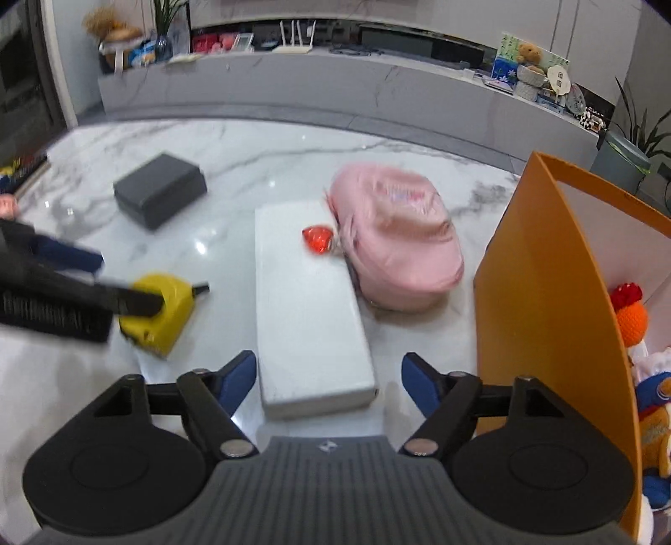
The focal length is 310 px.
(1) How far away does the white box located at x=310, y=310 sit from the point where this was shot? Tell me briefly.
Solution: About 7 in from the camera.
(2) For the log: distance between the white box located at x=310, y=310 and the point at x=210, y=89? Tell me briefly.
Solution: Around 71 in, point to point.
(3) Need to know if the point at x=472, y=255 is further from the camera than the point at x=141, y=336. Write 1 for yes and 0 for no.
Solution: 1
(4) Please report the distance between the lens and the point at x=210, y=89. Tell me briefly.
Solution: The point at x=210, y=89 sits about 57 in away.
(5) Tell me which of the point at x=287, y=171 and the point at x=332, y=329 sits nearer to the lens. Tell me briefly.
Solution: The point at x=332, y=329.
